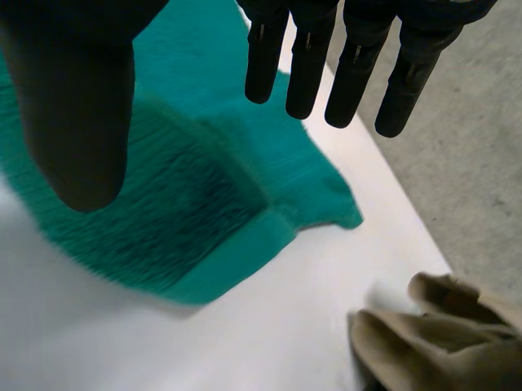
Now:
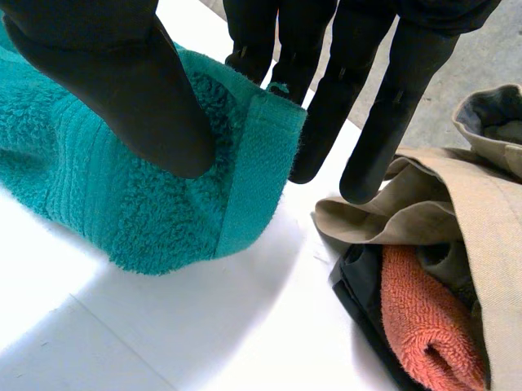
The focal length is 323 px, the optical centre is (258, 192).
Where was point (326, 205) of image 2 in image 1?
[370, 317]
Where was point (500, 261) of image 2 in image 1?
out of view
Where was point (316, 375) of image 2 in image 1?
out of view
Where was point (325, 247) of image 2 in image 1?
[351, 367]
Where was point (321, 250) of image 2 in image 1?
[347, 372]
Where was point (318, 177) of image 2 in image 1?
[364, 264]
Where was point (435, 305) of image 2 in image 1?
out of view
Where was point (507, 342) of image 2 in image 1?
out of view
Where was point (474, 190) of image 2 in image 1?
out of view
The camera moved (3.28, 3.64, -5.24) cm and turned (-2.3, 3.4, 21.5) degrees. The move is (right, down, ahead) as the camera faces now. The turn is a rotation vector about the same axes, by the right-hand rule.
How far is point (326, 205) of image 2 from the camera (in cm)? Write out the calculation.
Same point in image 1: (370, 317)
Lens distortion: small
With the camera's turn undone = (370, 317) rotated by (2.3, -3.4, -21.5) degrees = (382, 256)
Disparity in x = 382 - 326 = 56 px
Pixels from centre = 382 - 258 = 124 px
Depth = (focal length × move right - pixels from centre × move ahead) / disparity = (323 × 3.28 - 124 × (-5.24)) / 56 = (1059.44 - (-649.76)) / 56 = 1709.2 / 56 = 30.5 cm
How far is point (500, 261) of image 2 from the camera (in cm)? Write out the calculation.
Same point in image 1: out of view, so can't triangulate
Estimated depth ≈ 15.9 cm
